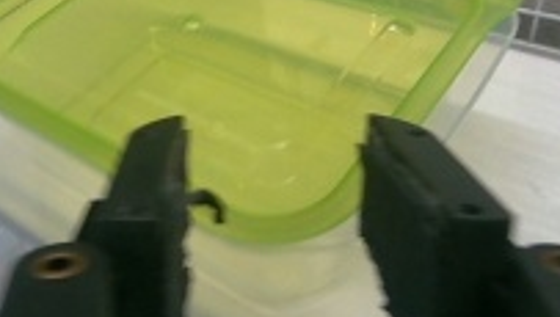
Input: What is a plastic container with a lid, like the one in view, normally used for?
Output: It is normally used for storing things such as food or small items.
Input: Depth reading at the translucent green plastic container at pixel column 222, row 62? Use a full sentence.
Output: The estimated depth of the translucent green plastic container at pixel column 222, row 62 from the camera is 0.189 meters.
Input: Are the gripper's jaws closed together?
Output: No, they are apart.
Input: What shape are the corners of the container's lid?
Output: Rounded
Input: Who's closer to the camera, the surface at column 517, row 208 or the surface at column 520, row 277? Use a full sentence.
Output: Between the surface at column 517, row 208 and the surface at column 520, row 277, the one more in the foreground is the surface at column 520, row 277.
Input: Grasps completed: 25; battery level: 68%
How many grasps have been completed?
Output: 25 grasps have been completed.
